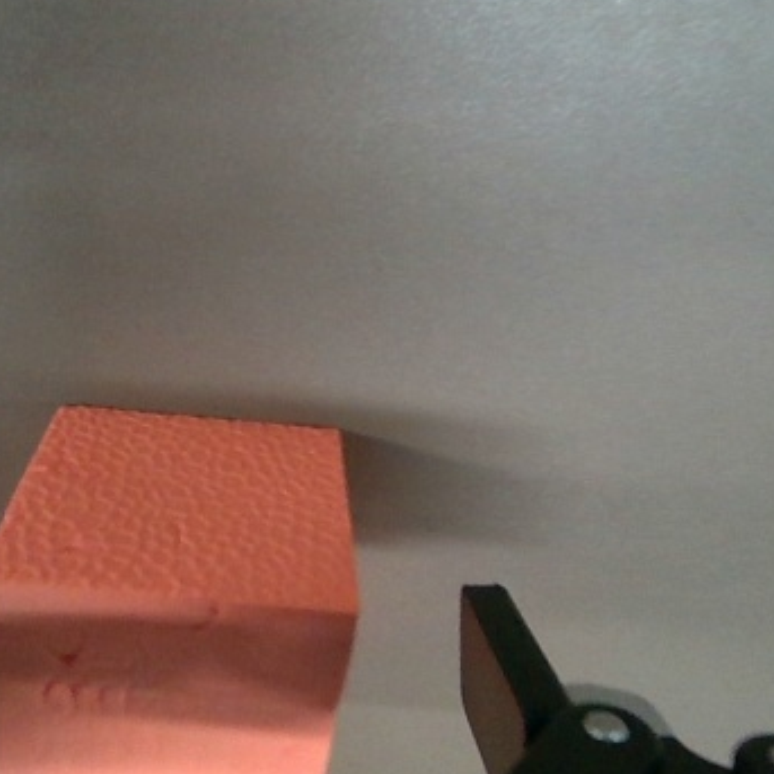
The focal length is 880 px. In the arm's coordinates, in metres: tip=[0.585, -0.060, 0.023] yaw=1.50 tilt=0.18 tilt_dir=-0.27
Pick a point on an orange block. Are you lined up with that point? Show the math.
Orange block: at (172, 621)
Where the gripper would land: (207, 612)
Offset right in the picture ≈ -0.002 m
Offset up in the picture ≈ 0.022 m
Picture right, in the arm's axes = (cos(yaw), sin(yaw)) = (cos(1.50), sin(1.50)) = (0.071, 0.997)
Picture up, in the arm's axes = (-sin(yaw), cos(yaw)) = (-0.997, 0.071)
Move = offset right * picture right + offset up * picture up = -0.002 * (0.071, 0.997) + 0.022 * (-0.997, 0.071) = (-0.022, 0.000) m
Target = tip + move = (0.585, -0.060) + (-0.022, 0.000) = (0.563, -0.060) m
Length of the move = sqrt((-0.022)^2 + 0.000^2) = 0.022 m
Lined up (within 0.02 m)? 0.022 >= 0.02, so no
